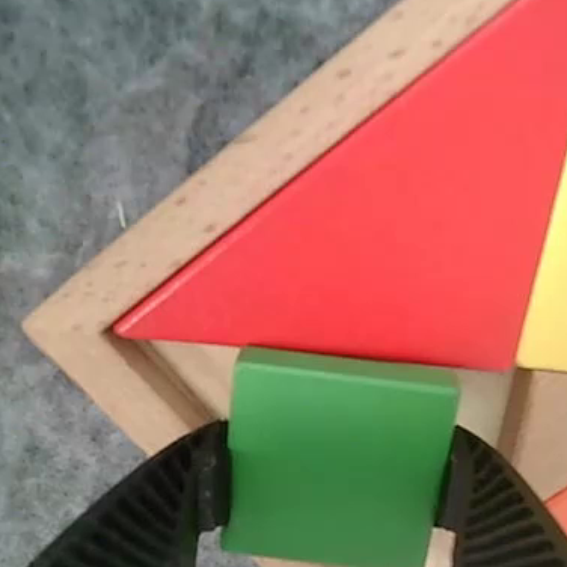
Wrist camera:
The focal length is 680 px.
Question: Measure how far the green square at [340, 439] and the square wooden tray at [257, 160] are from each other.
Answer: That's roughly 1.9 inches.

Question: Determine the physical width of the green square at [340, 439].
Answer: Roughly 1.4 inches.

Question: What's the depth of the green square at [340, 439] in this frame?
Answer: Estimated at 4.5 inches.

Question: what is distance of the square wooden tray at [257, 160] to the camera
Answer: It's about 4.6 inches away.

